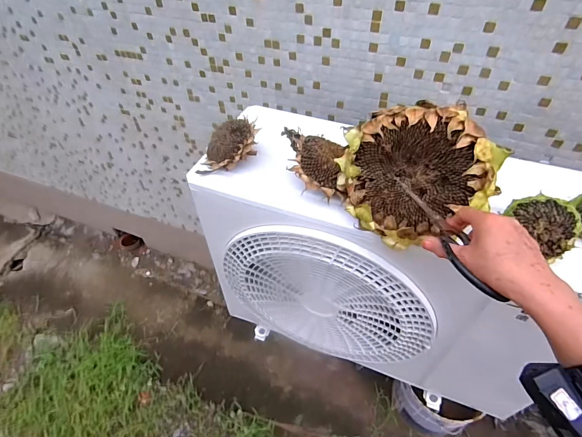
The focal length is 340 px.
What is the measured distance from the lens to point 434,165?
0.512 metres

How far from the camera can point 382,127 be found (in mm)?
523

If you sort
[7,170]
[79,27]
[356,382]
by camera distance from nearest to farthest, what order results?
[79,27] → [356,382] → [7,170]

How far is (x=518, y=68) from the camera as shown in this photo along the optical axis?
2.225ft

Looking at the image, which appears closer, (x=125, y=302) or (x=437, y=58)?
(x=437, y=58)

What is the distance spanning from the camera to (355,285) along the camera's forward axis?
2.170ft

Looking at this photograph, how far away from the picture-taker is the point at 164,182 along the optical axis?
1.437 metres

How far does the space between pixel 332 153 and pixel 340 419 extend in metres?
1.204

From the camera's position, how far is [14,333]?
159.5cm

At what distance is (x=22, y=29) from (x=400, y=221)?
130.3 centimetres

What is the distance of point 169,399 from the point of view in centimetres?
140.9

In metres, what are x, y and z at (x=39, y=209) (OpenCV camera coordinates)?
(-1.548, -0.056, 2.110)

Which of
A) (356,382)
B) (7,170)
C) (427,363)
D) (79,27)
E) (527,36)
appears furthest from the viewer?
(7,170)

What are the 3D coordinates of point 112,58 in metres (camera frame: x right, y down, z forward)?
(-0.546, -0.489, 1.052)

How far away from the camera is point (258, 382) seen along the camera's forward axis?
1.441m

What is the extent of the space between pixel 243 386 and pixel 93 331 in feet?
2.460

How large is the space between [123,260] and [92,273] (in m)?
0.162

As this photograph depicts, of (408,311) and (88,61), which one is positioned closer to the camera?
(408,311)

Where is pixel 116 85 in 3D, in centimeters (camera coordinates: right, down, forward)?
(-57.5, -43.6, 113.0)

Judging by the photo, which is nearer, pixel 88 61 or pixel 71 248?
pixel 88 61

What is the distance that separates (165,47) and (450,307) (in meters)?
1.029

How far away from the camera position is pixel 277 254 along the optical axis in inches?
27.63

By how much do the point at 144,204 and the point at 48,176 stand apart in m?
0.564
